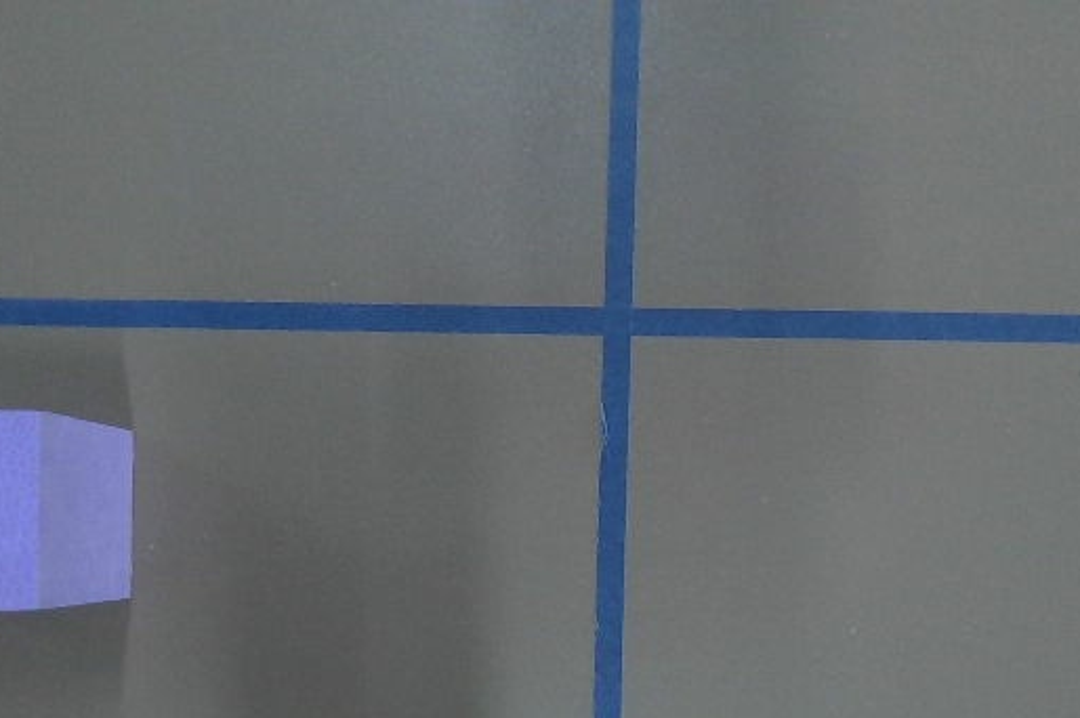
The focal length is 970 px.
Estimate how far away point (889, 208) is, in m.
0.35
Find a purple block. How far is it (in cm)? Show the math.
Location: (7, 502)
Edges: (8, 412), (8, 609)
Apparent size = 609 − 412 = 197 px
Actual size ≈ 5.9 cm
Distance from the camera = focal length × actual size ÷ apparent size = 970 × 5.9 ÷ 197 = 29.1 cm
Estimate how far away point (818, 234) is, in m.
0.35
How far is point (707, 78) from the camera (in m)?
0.35
